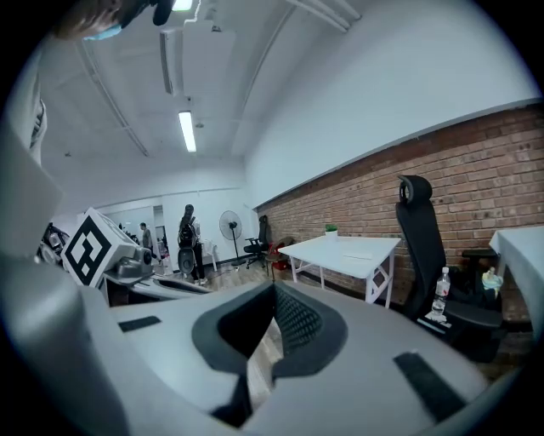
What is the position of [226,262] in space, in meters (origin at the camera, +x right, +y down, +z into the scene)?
(-1.364, 1.303, 3.429)

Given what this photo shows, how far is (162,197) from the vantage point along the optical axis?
2.89 m

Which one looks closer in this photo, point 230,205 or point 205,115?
point 205,115

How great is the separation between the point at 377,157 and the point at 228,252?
12.251 ft

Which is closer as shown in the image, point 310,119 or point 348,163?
point 348,163

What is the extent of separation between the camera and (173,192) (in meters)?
3.03

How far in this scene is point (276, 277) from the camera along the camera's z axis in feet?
7.33

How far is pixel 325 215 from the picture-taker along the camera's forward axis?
153.7 cm

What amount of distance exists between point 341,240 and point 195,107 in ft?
10.27

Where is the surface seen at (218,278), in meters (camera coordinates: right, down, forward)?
(-1.211, 1.312, 2.487)

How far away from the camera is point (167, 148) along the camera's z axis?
2850 millimetres

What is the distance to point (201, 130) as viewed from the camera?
240.8 cm

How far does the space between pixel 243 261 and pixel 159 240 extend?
2.53 meters

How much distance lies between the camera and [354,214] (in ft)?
3.86

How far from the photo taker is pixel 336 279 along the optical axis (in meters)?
1.49

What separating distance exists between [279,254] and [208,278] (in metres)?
1.67

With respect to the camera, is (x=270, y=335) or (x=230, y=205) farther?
(x=230, y=205)

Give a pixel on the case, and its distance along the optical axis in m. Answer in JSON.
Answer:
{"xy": [357, 255], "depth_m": 0.596}
